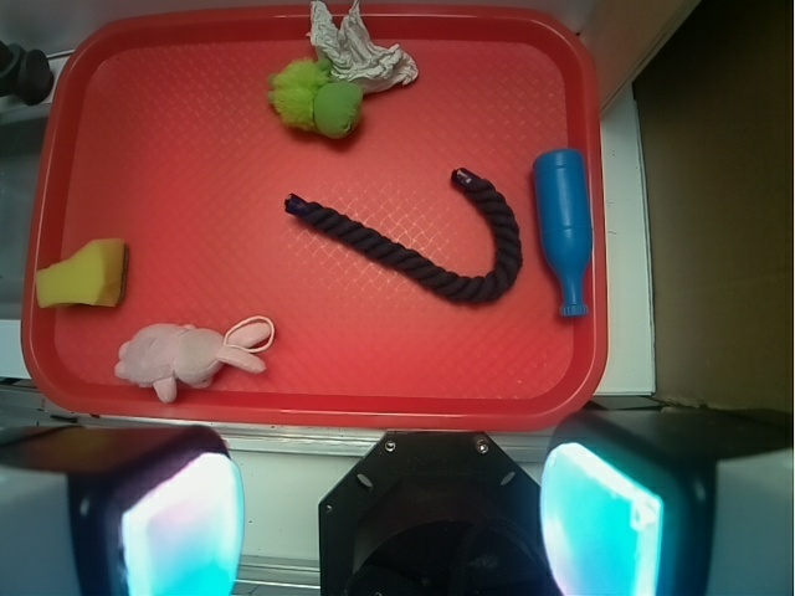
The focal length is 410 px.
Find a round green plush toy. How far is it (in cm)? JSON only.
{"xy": [316, 99], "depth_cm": 27.5}
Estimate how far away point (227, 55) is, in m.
0.314
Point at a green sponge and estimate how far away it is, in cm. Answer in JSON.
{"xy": [83, 275], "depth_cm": 27.1}
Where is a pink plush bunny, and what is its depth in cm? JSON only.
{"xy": [186, 352], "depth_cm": 26.3}
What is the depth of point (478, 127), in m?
0.302
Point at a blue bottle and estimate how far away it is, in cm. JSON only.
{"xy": [562, 222], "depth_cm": 26.8}
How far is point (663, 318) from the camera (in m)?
0.277
